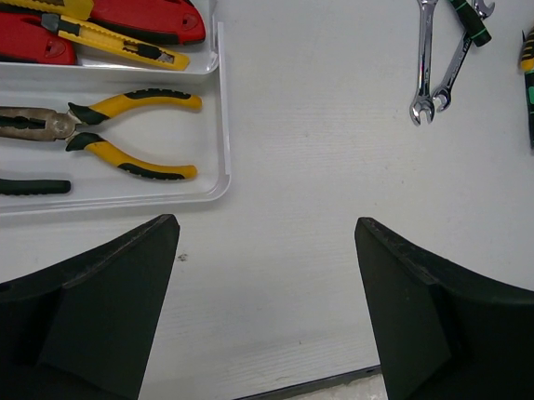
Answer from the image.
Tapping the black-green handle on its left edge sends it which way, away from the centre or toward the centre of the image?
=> Toward the centre
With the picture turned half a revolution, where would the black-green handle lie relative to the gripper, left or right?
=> Right
